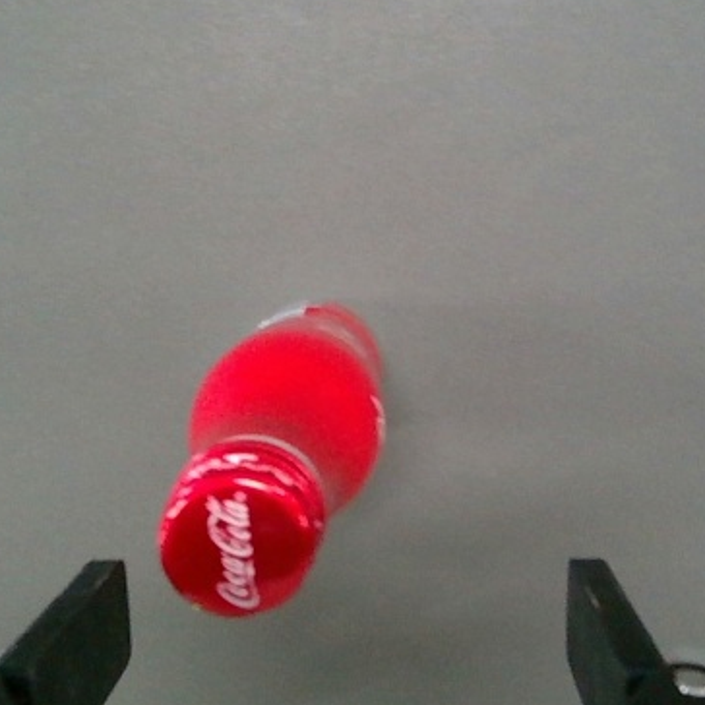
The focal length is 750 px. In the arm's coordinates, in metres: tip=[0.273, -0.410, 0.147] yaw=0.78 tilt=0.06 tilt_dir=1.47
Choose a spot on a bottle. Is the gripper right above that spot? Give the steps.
Bottle: at (285, 423)
Where the gripper would land: (348, 411)
Offset right in the picture ≈ -0.010 m
Offset up in the picture ≈ 0.031 m
Picture right, in the arm's axes = (cos(yaw), sin(yaw)) = (cos(0.78), sin(0.78)) = (0.711, 0.703)
Picture up, in the arm's axes = (-sin(yaw), cos(yaw)) = (-0.703, 0.711)
Move = offset right * picture right + offset up * picture up = -0.010 * (0.711, 0.703) + 0.031 * (-0.703, 0.711) = (-0.029, 0.015) m
Target = tip + move = (0.273, -0.410) + (-0.029, 0.015) = (0.244, -0.395) m
Length of the move = sqrt((-0.029)^2 + 0.015^2) = 0.033 m
Lined up (within 0.02 m)? 0.033 >= 0.02, so no
